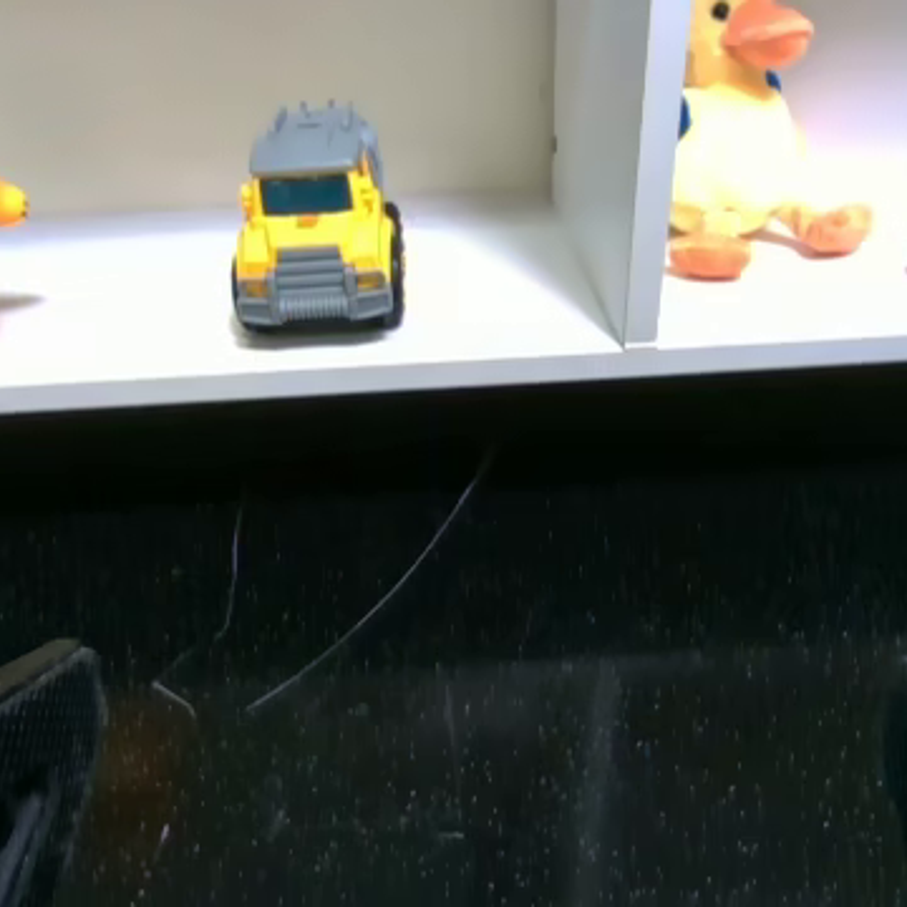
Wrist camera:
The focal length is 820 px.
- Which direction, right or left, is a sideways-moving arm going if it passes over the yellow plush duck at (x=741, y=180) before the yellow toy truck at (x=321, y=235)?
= left
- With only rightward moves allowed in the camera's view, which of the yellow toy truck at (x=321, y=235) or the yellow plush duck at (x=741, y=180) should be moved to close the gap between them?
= the yellow toy truck
